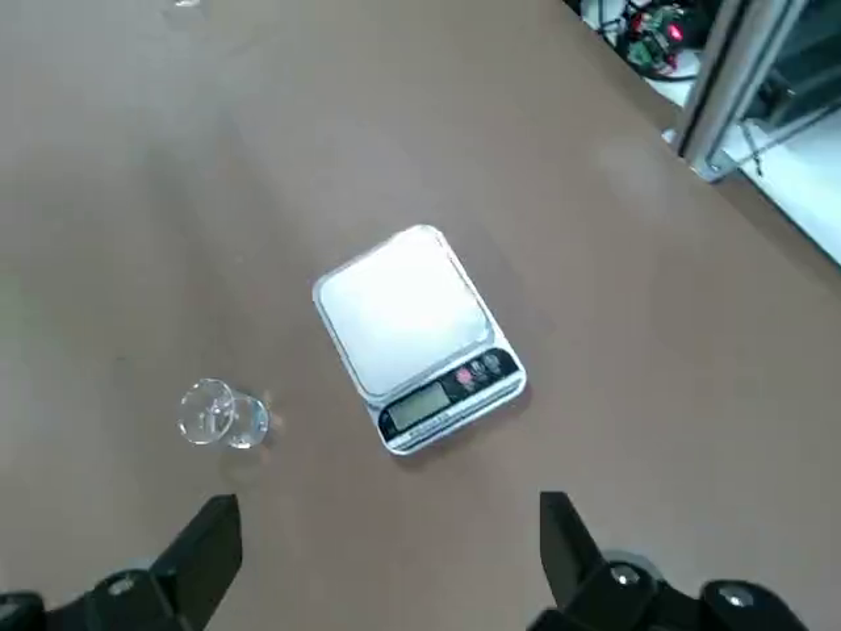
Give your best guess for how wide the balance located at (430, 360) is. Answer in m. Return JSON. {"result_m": 0.144}
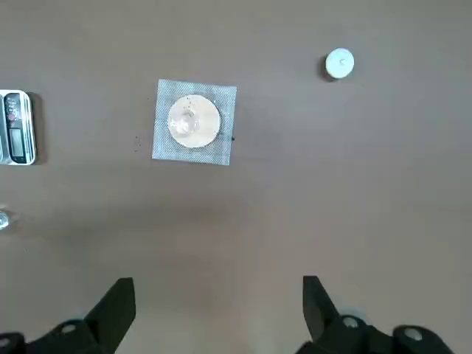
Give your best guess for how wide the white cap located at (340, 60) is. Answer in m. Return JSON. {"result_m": 0.050}
